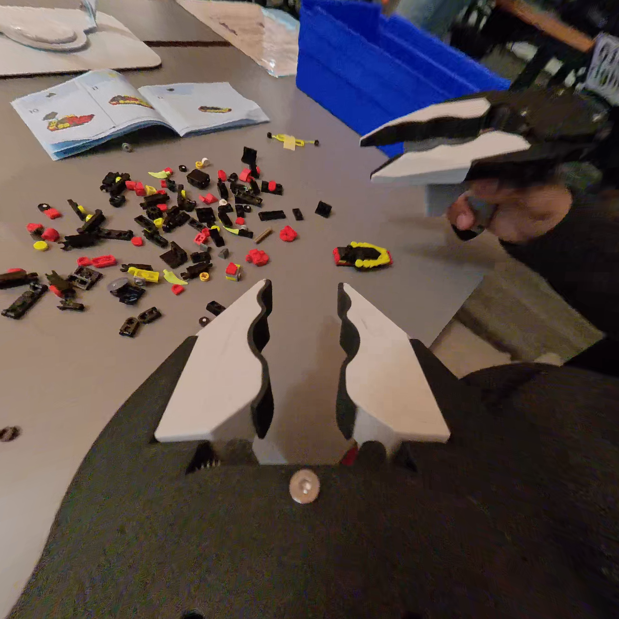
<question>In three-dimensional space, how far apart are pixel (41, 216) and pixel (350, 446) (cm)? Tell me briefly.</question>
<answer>30.8 cm</answer>
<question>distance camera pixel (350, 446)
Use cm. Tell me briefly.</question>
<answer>18.7 cm.</answer>
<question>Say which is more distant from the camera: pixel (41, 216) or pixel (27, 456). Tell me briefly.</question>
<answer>Pixel (41, 216) is further away.</answer>
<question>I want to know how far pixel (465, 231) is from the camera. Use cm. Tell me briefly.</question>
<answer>27.9 cm, roughly.</answer>
